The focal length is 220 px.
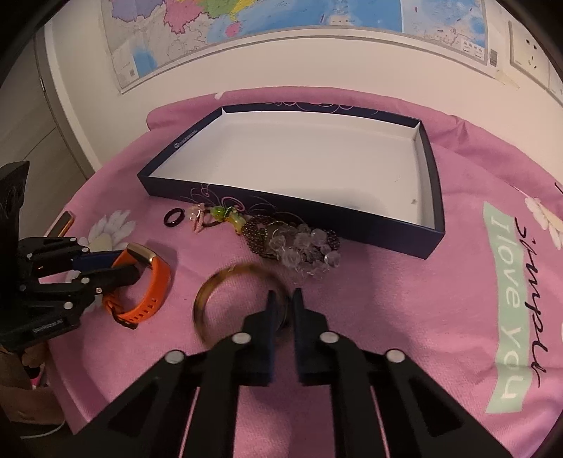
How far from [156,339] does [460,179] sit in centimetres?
32.1

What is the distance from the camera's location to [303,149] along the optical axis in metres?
0.22

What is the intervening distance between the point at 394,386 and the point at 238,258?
127mm

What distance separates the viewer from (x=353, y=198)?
0.17m

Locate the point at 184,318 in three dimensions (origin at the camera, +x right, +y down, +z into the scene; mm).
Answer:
(-66, 50, 128)

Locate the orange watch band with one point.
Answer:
(160, 282)

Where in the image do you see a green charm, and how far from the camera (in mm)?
(221, 214), 172 mm

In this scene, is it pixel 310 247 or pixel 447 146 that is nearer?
pixel 310 247

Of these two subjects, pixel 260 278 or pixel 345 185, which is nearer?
pixel 260 278

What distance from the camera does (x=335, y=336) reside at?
7.7 cm

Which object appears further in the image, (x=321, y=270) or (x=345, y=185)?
(x=345, y=185)

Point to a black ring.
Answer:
[174,217]

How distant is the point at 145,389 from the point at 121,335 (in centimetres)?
11.3

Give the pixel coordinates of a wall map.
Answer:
(281, 21)

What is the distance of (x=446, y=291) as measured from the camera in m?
0.11

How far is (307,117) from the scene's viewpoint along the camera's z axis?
254 mm

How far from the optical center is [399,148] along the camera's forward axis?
0.683 ft

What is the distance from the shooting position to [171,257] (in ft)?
0.53

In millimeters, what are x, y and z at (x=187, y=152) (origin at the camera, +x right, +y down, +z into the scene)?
(-127, -121, 249)

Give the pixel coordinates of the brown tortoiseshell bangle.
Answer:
(208, 292)

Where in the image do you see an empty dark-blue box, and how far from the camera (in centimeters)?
[431,197], 14.1 centimeters

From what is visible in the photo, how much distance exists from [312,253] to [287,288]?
0.088ft

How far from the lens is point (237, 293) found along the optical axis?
0.14 m
